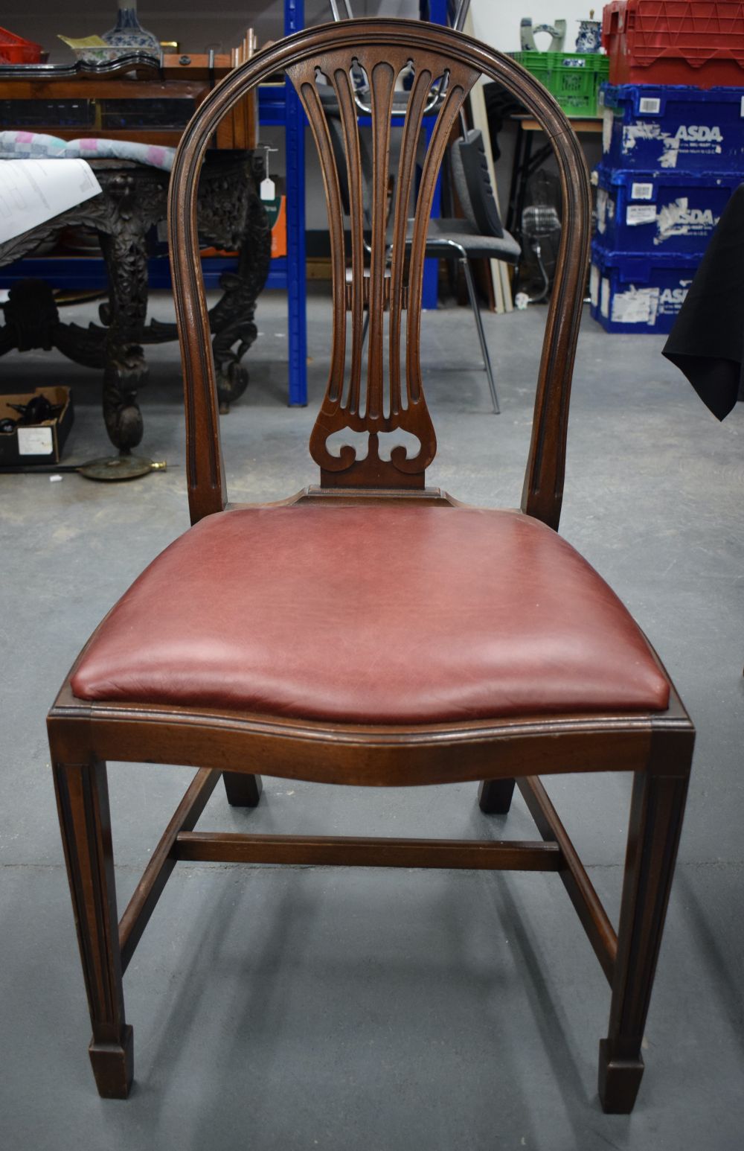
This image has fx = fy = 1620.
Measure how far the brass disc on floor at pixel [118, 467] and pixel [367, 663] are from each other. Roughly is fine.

2.3 m.

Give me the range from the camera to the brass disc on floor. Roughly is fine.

4.2 m.

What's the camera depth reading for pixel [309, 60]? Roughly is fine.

2.4 m.

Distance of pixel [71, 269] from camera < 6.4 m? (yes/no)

Yes.

